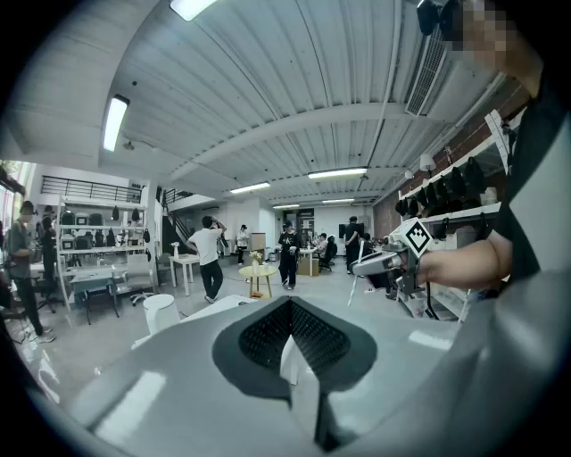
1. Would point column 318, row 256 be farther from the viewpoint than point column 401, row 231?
yes
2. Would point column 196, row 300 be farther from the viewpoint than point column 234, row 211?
no
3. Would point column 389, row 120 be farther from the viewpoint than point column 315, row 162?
no
